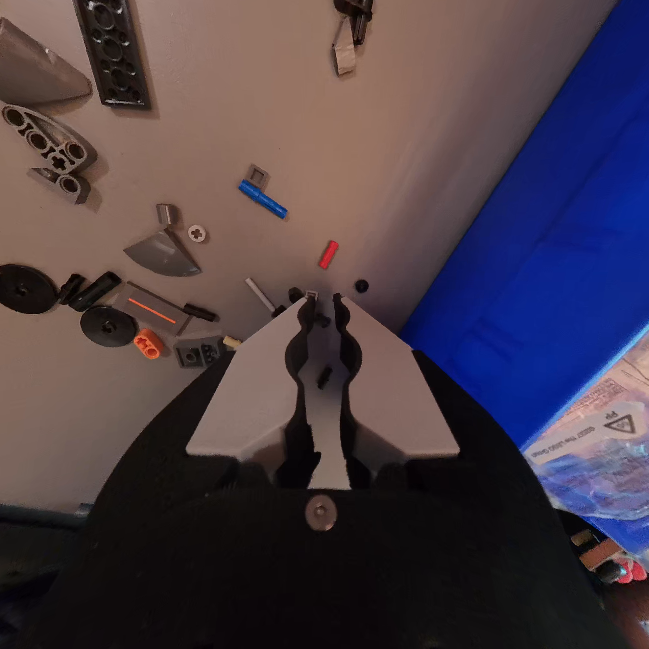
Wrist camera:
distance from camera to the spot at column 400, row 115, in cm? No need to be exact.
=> 13 cm
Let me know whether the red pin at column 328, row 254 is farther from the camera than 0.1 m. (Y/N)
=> Y
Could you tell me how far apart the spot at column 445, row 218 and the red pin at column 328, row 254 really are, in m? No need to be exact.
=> 0.07 m
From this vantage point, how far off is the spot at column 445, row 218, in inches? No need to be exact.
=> 6 in
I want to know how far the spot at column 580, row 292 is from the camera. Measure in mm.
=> 92 mm
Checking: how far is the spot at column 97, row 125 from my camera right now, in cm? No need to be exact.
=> 11 cm
